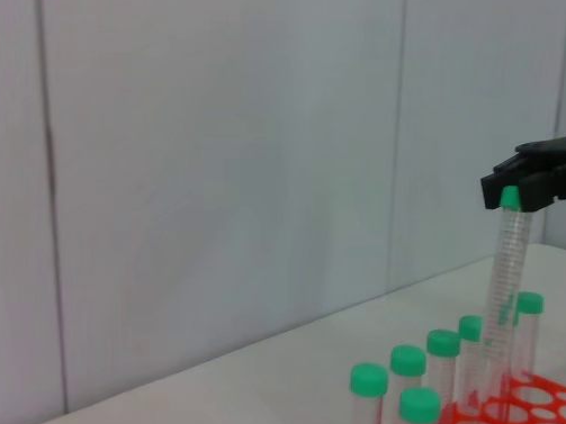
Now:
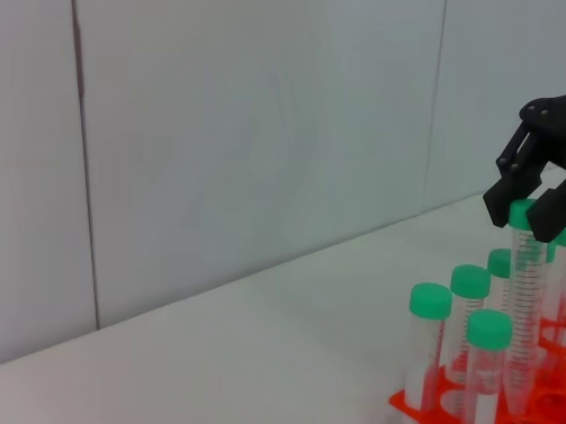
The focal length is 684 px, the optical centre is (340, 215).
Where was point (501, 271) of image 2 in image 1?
[438, 350]
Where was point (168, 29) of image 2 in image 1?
[136, 131]
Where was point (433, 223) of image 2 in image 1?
[396, 302]
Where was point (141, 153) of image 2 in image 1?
[109, 244]
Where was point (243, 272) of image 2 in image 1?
[209, 355]
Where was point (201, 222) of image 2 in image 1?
[168, 307]
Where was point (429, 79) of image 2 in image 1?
[387, 167]
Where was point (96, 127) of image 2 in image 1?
[67, 222]
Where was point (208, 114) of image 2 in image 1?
[175, 206]
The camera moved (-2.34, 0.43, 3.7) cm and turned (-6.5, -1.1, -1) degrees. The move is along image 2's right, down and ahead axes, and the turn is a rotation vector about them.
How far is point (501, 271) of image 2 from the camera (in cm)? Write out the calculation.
In image 1: (438, 350)
Lens distortion: small
Corrected for the turn = (438, 350) rotated by (6.5, 1.1, 1) degrees = (448, 273)
Disparity in x = 448 - 501 = -53 px
Pixels from centre = 448 - 340 = 108 px
Depth = (focal length · move right - pixels from centre · move ahead) / disparity = (684 · (-2.34) - 108 · 3.7) / (-53) = (-1600.56 - 399.6) / (-53) = -2000.16 / (-53) = 37.7 cm
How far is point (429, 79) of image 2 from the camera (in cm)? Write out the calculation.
In image 1: (387, 167)
Lens distortion: small
Corrected for the turn = (387, 167) rotated by (6.5, 1.1, 1) degrees = (403, 89)
Disparity in x = 403 - 429 = -26 px
Pixels from centre = 403 - 340 = 63 px
Depth = (focal length · move right - pixels from centre · move ahead) / disparity = (684 · (-2.34) - 63 · 3.7) / (-26) = (-1600.56 - 233.1) / (-26) = -1833.66 / (-26) = 70.5 cm
